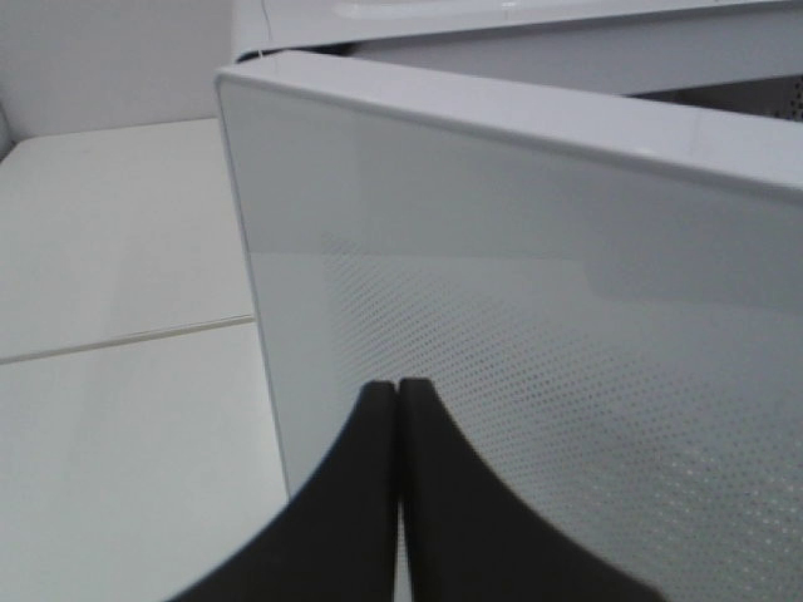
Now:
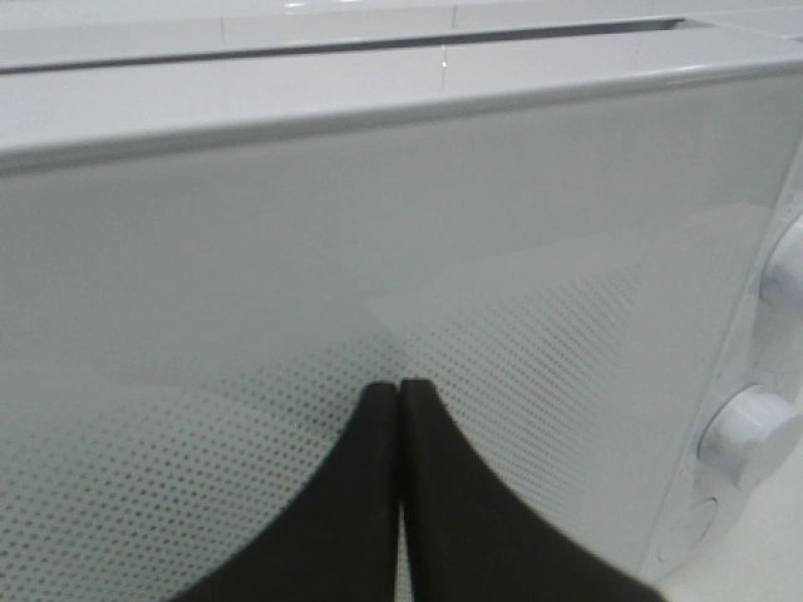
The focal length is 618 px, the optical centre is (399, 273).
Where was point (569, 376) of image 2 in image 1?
out of view
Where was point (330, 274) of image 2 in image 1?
out of view
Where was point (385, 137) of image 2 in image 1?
out of view
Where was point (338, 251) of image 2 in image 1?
out of view
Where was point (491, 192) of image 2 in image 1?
out of view
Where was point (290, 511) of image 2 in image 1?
on the gripper
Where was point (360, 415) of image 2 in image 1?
on the gripper
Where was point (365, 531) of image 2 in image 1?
on the gripper
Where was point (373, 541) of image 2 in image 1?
on the gripper
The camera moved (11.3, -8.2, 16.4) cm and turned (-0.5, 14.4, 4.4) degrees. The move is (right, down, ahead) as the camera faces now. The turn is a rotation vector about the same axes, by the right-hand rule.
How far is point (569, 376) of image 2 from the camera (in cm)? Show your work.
Match in image 1: out of view, so can't triangulate
Depth by eye ≈ 15.5 cm
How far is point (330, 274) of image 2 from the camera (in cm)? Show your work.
Match in image 1: out of view, so can't triangulate
Depth by eye ≈ 10.9 cm
